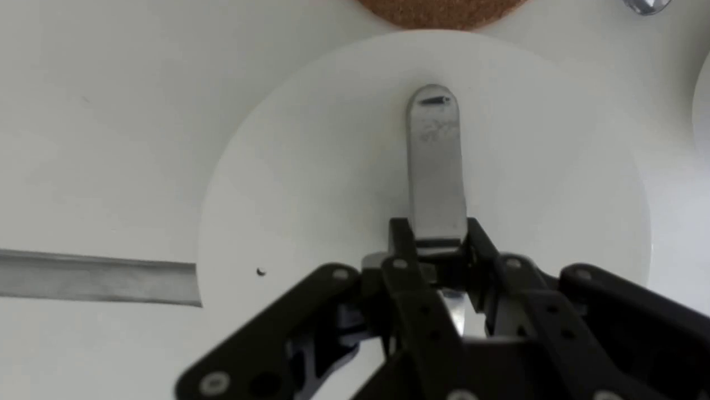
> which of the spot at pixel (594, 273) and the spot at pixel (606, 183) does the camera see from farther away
the spot at pixel (606, 183)
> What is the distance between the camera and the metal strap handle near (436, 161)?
0.157 m
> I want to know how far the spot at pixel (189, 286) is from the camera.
0.227 m
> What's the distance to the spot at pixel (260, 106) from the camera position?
0.169 m
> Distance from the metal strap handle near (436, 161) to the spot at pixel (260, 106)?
0.074 m
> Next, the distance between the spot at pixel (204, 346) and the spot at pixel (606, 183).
0.333 m
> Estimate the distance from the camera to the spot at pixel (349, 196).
0.178 m
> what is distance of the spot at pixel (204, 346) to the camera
0.362 m
